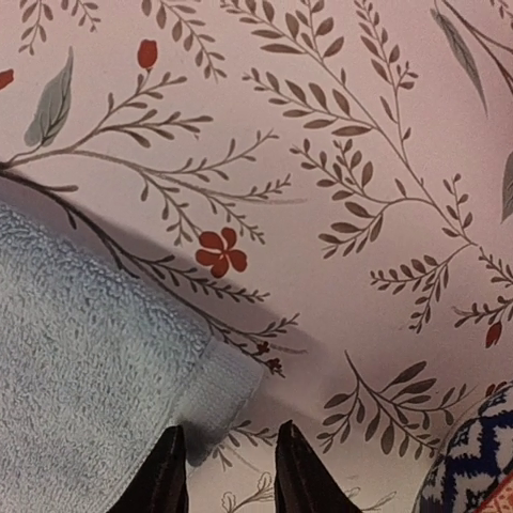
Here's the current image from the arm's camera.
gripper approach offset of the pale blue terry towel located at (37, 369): 1.4cm.
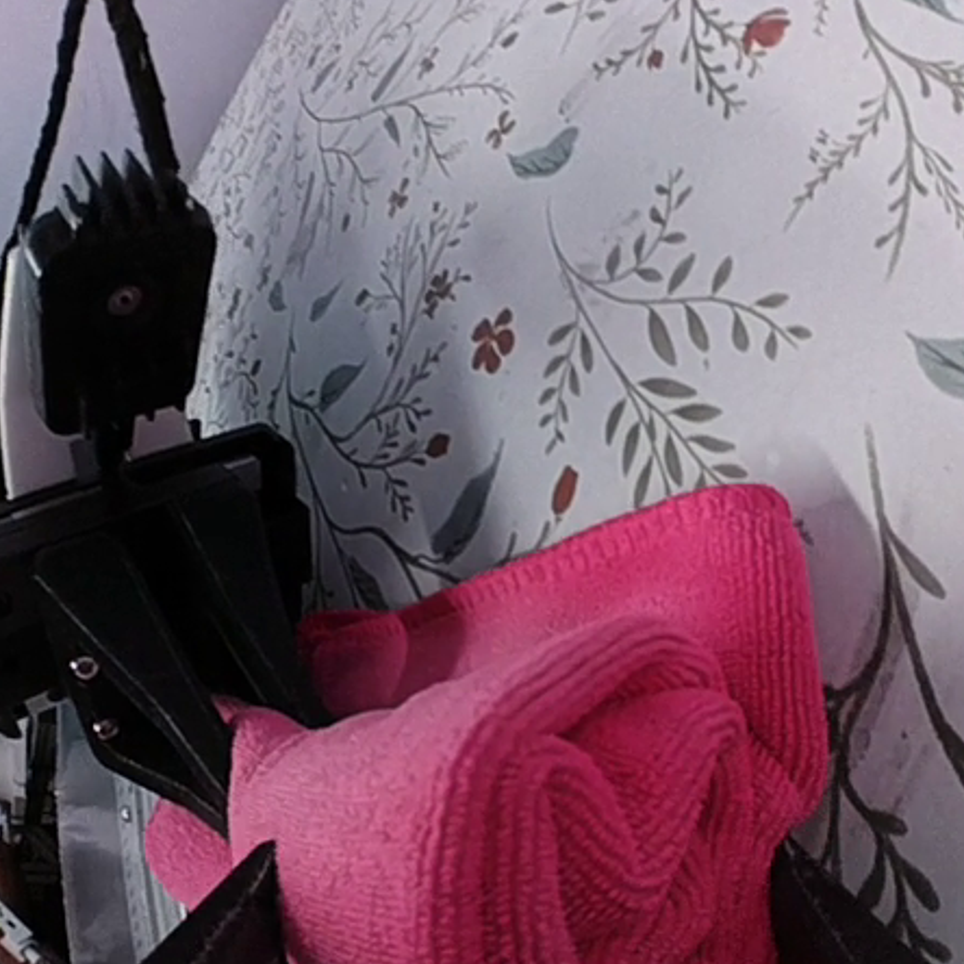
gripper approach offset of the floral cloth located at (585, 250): 9.8cm.
